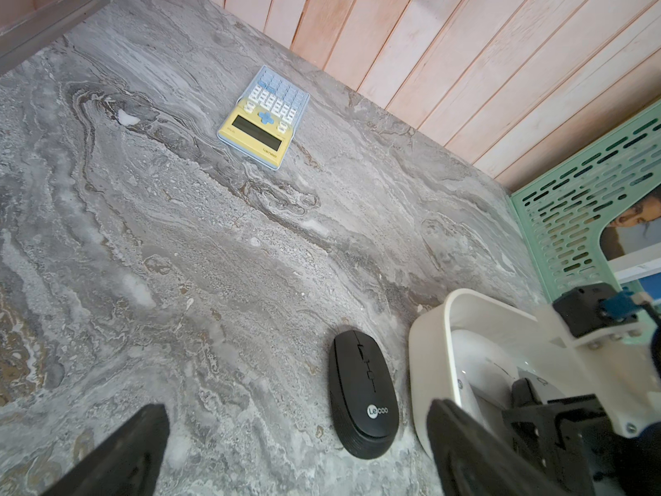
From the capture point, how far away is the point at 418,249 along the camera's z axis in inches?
15.85

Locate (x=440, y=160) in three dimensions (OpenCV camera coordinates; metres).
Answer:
(0.202, -0.153, 0.555)

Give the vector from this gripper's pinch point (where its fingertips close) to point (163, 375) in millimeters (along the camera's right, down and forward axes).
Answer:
(-111, 35, 95)

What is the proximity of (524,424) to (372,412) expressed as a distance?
6.02 inches

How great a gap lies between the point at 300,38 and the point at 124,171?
0.38 metres

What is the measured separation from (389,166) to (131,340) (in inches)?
16.13

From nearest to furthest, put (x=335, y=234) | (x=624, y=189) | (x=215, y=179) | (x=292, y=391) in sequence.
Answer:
(x=292, y=391), (x=215, y=179), (x=335, y=234), (x=624, y=189)

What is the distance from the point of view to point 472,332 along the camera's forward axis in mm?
371

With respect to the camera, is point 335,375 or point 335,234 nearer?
point 335,375

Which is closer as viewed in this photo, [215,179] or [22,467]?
[22,467]

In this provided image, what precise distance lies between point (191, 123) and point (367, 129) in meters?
0.29

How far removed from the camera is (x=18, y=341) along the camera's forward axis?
15.6 centimetres

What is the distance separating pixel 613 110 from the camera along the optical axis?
1.778 feet

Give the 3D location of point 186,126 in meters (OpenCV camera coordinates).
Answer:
(-0.164, -0.129, 0.300)

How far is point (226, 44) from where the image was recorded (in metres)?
0.40

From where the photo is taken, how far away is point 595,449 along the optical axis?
0.661ft

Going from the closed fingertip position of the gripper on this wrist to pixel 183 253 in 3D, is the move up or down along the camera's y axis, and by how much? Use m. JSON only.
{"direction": "up", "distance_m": 0.048}

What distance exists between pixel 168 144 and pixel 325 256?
20.3cm

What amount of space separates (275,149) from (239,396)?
25.3cm

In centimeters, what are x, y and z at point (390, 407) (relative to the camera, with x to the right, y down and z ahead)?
(4.9, 12.6, 23.9)

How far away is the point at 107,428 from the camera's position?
0.528 feet

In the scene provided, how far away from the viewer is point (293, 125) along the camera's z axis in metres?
0.37

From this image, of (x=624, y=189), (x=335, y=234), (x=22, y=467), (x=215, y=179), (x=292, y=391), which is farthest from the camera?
(x=624, y=189)

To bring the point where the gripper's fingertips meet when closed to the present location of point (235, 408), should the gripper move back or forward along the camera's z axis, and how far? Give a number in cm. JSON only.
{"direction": "forward", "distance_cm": 11.1}

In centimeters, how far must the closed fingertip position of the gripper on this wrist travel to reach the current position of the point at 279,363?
15.3

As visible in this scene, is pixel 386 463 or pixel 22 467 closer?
pixel 22 467

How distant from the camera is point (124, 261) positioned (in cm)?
20.9
